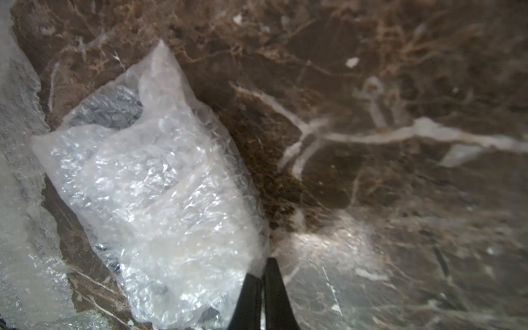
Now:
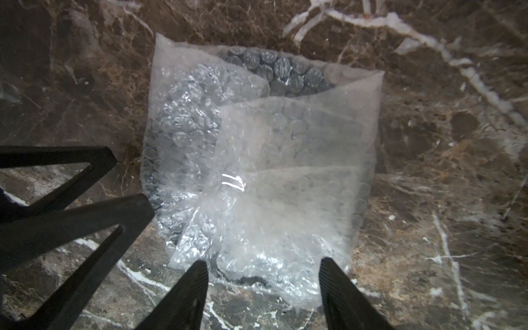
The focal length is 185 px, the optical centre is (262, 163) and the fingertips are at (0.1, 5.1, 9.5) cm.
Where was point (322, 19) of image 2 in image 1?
[320, 146]
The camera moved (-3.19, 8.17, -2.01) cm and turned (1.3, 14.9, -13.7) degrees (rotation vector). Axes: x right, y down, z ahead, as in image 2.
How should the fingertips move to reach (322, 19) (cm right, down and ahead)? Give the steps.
Match in image 1: (320, 146)
Lens distortion: small
With the camera's turn undone = (320, 146) rotated by (-1.3, -14.9, 13.7) degrees = (272, 159)
Shift in y = 159 − 19 = 140 px
Pixels from centre = 159 − 163 = -4 px
Depth = (focal length × move down − pixels from centre × move ahead) ÷ shift = (185 × 8.17 − (-4) × (-2.01)) ÷ 140 = (1511.45 − 8.04) ÷ 140 = 1503.41 ÷ 140 = 10.7 cm
Right of the camera ≈ 3.4 cm
Down from the camera ≈ -7.8 cm
From the fingertips = (right, down, depth) − fingertips = (3.4, -7.8, 10.7) − (0.1, 5.1, 9.5) = (3.3, -12.9, 1.2) cm
Is that point where the fingertips would close? no
